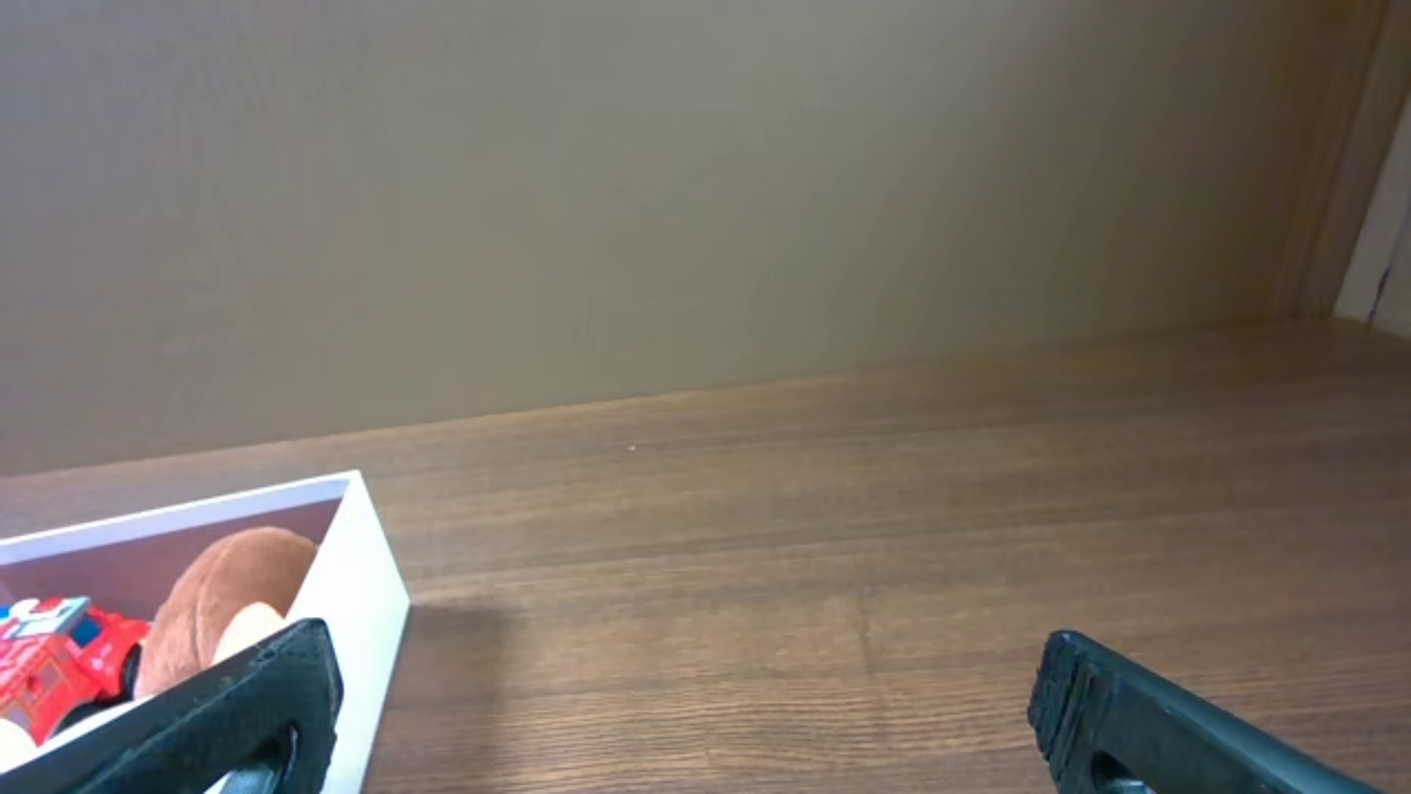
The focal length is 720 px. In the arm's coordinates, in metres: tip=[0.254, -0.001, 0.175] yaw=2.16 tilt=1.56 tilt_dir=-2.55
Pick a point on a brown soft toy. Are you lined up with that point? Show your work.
Brown soft toy: at (248, 572)
Going straight down, the gripper lands: below the picture
Offset right in the picture: about -0.221 m
Offset up in the picture: about 0.185 m
Picture right, in the arm's axes = (cos(yaw), sin(yaw)) = (cos(2.16), sin(2.16)) = (-0.556, 0.831)
Picture up, in the arm's axes = (-sin(yaw), cos(yaw)) = (-0.831, -0.556)
Move = offset right * picture right + offset up * picture up = -0.221 * (-0.556, 0.831) + 0.185 * (-0.831, -0.556) = (-0.031, -0.287) m
Target = tip + move = (0.254, -0.001) + (-0.031, -0.287) = (0.223, -0.288) m
Length of the move = sqrt((-0.031)^2 + (-0.287)^2) = 0.289 m
Lined up (within 0.02 m)? 0.289 >= 0.02, so no
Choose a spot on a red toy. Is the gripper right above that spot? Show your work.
Red toy: at (71, 651)
Going straight down, the gripper lands: below the picture
Offset right in the picture: about -0.309 m
Offset up in the picture: about 0.171 m
Picture right, in the arm's axes = (cos(yaw), sin(yaw)) = (cos(2.16), sin(2.16)) = (-0.556, 0.831)
Picture up, in the arm's axes = (-sin(yaw), cos(yaw)) = (-0.831, -0.556)
Move = offset right * picture right + offset up * picture up = -0.309 * (-0.556, 0.831) + 0.171 * (-0.831, -0.556) = (0.030, -0.352) m
Target = tip + move = (0.254, -0.001) + (0.030, -0.352) = (0.284, -0.353) m
Length of the move = sqrt(0.030^2 + (-0.352)^2) = 0.353 m
Lined up (within 0.02 m)? 0.353 >= 0.02, so no
